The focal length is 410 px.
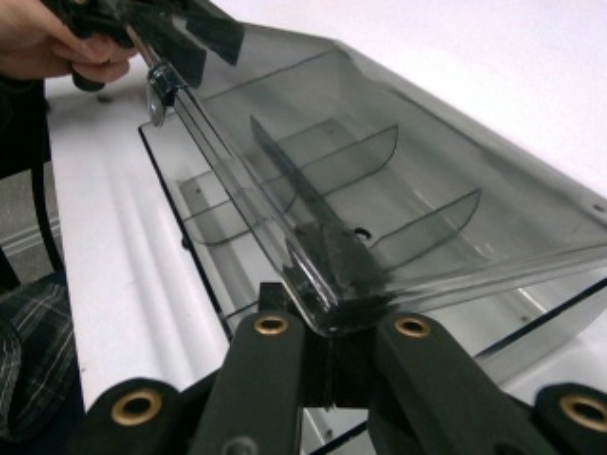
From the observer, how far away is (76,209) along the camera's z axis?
0.794 ft

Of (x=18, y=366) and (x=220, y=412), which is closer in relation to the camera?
(x=220, y=412)

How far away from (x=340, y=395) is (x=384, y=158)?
0.167 metres

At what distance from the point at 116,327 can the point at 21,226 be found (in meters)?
1.316

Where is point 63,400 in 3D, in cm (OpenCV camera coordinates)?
(-16.6, 12.0, 27.3)

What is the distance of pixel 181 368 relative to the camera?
0.550ft

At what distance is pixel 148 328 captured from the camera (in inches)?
7.15

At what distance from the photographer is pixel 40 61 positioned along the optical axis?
11.24 inches

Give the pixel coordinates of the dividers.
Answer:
(349, 181)

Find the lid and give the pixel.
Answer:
(444, 190)

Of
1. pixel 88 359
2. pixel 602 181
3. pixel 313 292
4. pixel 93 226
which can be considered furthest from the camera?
pixel 93 226

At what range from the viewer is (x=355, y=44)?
0.338 meters

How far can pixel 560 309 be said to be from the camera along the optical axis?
12.1 cm

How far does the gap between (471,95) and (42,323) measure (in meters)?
0.338

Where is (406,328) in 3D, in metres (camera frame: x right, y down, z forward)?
(0.017, 0.017, 0.070)

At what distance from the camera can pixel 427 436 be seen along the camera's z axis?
5.1 centimetres

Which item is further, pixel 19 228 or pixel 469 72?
pixel 19 228

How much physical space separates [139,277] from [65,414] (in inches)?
5.81

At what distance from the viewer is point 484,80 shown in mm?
279
